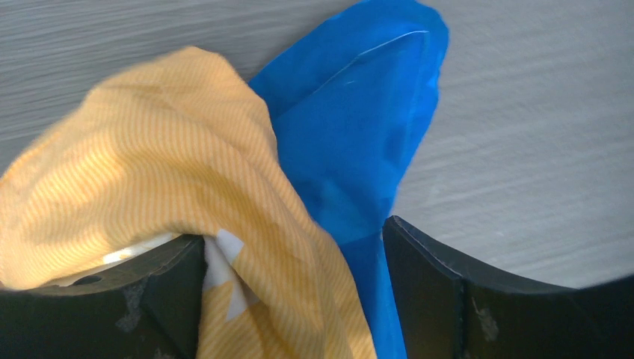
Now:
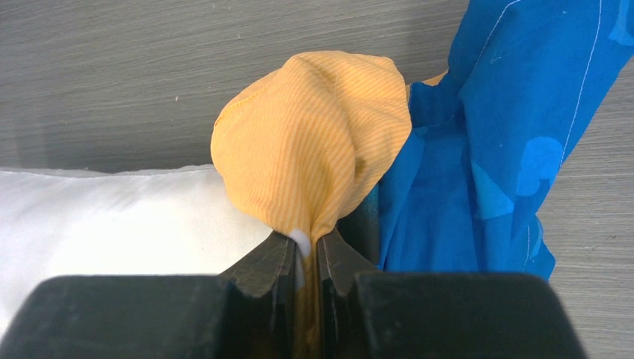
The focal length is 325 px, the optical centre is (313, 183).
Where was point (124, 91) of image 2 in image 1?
out of view
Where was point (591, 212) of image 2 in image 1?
[496, 225]
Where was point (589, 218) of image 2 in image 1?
[495, 231]
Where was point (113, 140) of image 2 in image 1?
out of view
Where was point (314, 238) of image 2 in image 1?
moved
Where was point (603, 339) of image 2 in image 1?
hidden
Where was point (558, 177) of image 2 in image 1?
[466, 195]
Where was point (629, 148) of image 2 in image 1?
[524, 155]
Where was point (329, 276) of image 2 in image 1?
on the gripper
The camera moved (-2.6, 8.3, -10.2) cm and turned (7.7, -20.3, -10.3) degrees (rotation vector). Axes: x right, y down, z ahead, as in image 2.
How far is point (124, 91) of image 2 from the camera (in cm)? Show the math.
Match in image 1: out of view, so can't triangulate
Depth ≈ 42.9 cm
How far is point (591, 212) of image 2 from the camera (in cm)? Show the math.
Match in image 1: (496, 225)
Lens distortion: small
Without the rotation = (496, 225) rotated by (-7.7, 20.3, 10.3) degrees = (688, 352)
Shift in y = 352 - 212 = 140 px
Pixels from centre = 352 - 183 = 169 px
Depth = (focal length * move down - pixels from centre * move ahead) / shift = (325 * 8.3 - 169 * (-10.2)) / 140 = (2697.5 - (-1723.8)) / 140 = 4421.3 / 140 = 31.6 cm
